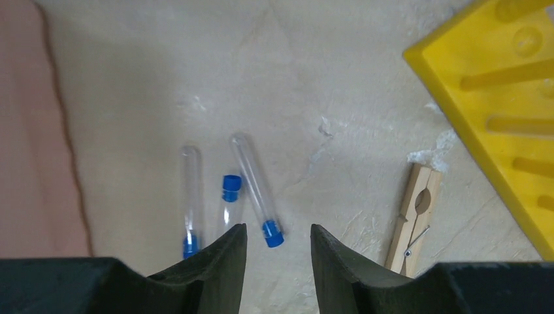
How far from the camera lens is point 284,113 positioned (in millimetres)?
197

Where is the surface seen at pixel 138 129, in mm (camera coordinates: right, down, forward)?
(-102, -22, 202)

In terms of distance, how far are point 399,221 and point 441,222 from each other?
1.31 inches

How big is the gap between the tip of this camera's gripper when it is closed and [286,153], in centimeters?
6.9

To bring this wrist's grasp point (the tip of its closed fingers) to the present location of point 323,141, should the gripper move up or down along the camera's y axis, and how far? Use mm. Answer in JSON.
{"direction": "up", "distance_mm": 49}

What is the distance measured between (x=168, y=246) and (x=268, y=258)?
0.077 metres

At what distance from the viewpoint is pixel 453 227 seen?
20.6cm

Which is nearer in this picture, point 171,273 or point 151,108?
point 171,273

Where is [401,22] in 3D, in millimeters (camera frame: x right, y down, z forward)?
(79, -91, 185)

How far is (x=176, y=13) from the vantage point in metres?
0.189

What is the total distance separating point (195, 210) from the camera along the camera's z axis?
8.26 inches

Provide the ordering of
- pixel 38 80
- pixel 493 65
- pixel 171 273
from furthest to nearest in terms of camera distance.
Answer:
1. pixel 38 80
2. pixel 493 65
3. pixel 171 273

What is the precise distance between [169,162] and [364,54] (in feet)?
0.509

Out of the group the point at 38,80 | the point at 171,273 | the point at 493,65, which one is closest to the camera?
the point at 171,273

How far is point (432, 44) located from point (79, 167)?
25.6 centimetres

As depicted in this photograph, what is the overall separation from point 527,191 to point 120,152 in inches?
11.11

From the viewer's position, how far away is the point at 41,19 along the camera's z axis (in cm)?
19.1

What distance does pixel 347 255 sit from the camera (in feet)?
0.317

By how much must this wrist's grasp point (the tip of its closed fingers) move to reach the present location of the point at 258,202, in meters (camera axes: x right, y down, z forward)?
(-0.015, -0.005, 0.061)

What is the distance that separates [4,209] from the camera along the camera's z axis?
21.3 centimetres

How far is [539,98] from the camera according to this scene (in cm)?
17.8

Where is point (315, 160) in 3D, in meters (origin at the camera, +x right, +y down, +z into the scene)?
(0.024, 0.000, 0.201)

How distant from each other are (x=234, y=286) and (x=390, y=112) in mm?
151

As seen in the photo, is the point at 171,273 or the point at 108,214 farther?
the point at 108,214

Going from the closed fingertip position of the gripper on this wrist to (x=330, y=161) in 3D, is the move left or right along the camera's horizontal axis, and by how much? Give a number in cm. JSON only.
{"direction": "right", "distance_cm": 3.6}

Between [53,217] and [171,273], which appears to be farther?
[53,217]

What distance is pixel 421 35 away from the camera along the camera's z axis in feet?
0.611
